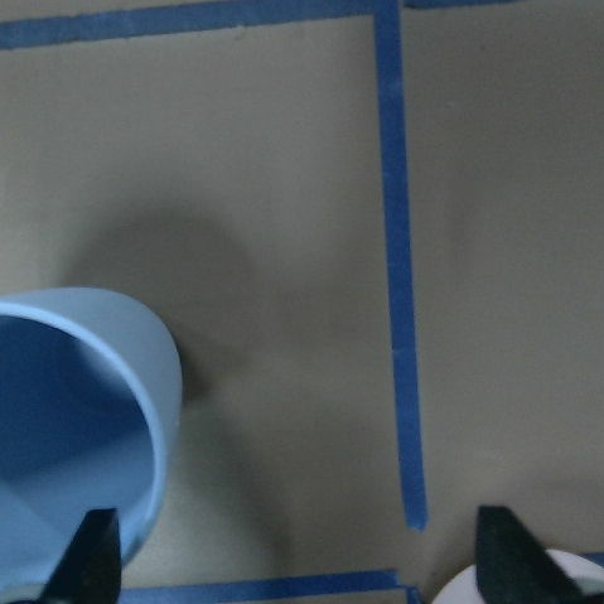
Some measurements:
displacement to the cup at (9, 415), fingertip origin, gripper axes It needs 10.0 cm left, 1.3 cm up and 4.9 cm forward.
